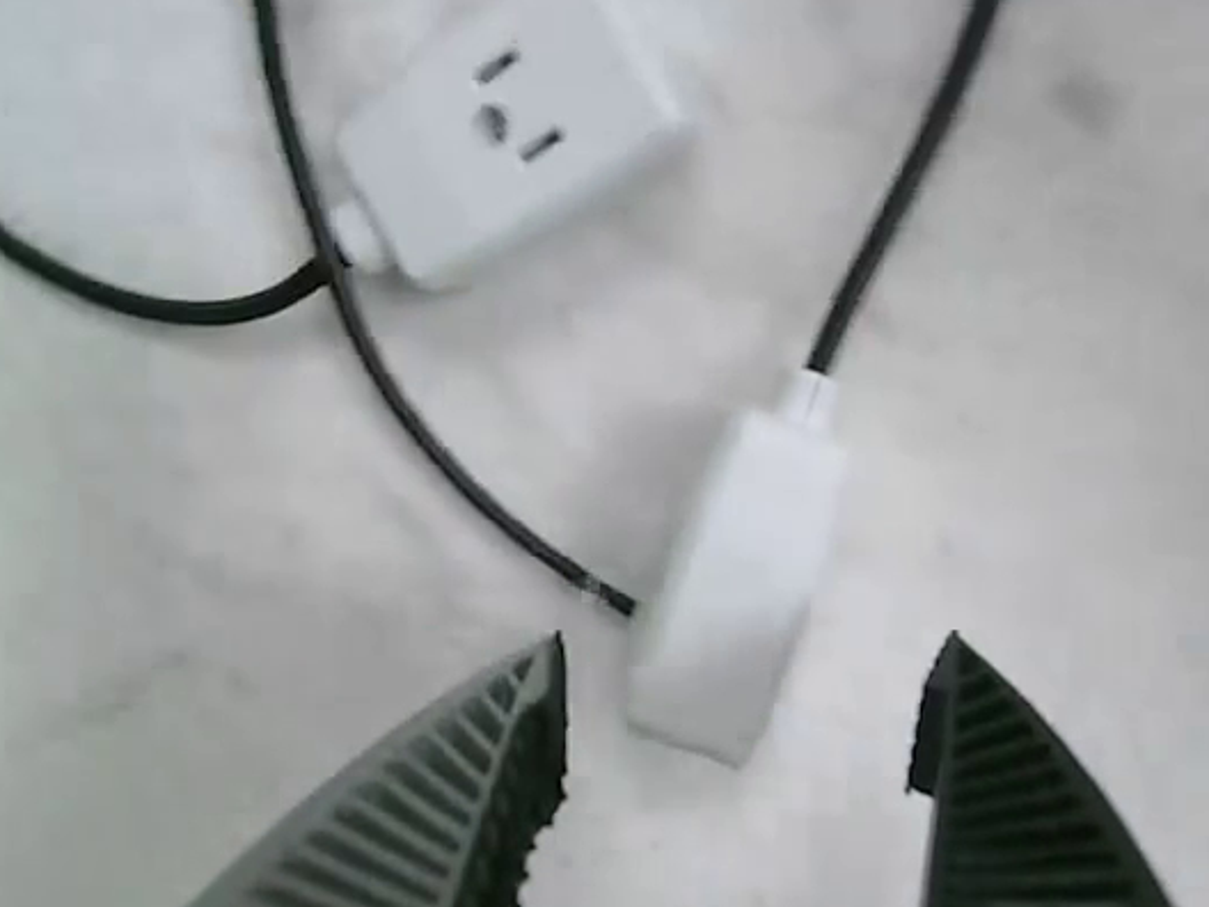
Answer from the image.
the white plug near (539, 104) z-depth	5 inches
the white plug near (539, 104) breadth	1 inch
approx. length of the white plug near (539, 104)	2 inches
